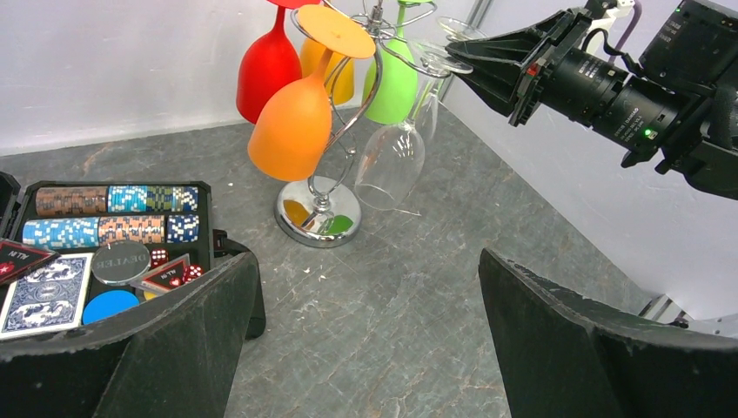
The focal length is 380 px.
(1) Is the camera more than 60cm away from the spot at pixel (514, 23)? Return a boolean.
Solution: True
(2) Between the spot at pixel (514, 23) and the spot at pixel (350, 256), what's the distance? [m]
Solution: ~0.682m
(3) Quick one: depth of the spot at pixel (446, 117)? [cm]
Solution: ~99.2cm
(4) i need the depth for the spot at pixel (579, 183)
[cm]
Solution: ~84.5cm
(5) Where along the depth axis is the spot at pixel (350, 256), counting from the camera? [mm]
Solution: ~599mm
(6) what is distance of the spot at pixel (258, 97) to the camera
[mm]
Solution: ~454mm
